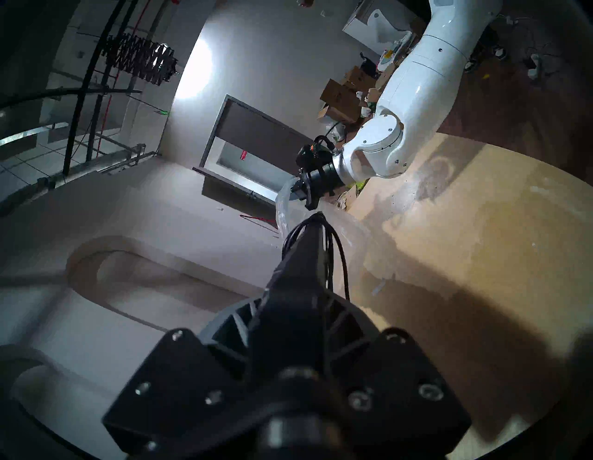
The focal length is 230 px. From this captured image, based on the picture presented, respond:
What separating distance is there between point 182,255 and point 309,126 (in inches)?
122.73

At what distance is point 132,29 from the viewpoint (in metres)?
3.706

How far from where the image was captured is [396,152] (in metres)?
0.357

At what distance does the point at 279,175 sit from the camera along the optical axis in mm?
6112

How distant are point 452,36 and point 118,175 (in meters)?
3.925

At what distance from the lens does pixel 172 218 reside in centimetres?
252.5

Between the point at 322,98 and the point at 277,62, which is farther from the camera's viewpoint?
the point at 277,62

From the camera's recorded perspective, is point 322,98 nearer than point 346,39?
Yes

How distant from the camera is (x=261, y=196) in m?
4.168

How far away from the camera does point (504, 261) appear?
10.43 inches

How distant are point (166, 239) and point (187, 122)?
2.714 meters

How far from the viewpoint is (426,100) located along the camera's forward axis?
11.88 inches

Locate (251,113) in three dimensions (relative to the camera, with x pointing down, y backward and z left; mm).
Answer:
(-2010, -3827, 712)

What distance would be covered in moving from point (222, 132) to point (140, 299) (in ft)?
10.581

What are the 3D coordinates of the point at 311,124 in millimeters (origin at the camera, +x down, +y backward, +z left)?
(-1871, -3965, -354)

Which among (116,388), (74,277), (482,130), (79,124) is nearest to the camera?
(116,388)

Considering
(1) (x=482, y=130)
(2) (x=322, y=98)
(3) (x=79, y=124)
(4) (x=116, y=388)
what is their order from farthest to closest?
(3) (x=79, y=124) > (2) (x=322, y=98) > (1) (x=482, y=130) > (4) (x=116, y=388)

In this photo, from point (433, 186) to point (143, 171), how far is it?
4.057 m

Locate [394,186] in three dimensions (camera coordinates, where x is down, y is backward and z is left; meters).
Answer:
(-0.113, -0.588, -0.275)

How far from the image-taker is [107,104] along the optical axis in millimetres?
4346

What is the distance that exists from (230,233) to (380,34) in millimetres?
3441

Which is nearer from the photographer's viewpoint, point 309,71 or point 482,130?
point 482,130

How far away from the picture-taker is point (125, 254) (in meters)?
2.008
